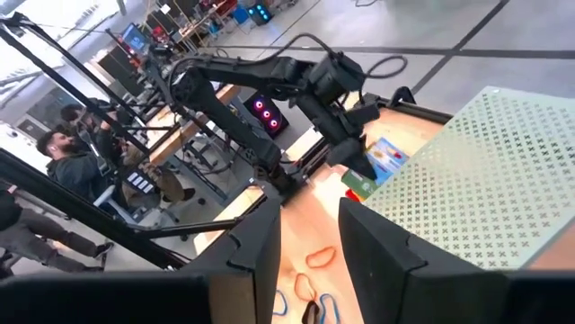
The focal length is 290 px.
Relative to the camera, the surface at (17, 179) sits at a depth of 0.56 m.
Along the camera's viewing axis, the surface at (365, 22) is 3.48 m out.
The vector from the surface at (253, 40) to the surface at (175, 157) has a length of 4.01 m.
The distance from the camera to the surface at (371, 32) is 3.20 m.
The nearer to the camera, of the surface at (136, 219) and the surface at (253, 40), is the surface at (136, 219).
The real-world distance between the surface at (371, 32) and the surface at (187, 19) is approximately 3.22 m.
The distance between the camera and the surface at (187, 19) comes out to 4.85 m.
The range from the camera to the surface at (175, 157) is 1.98 m.
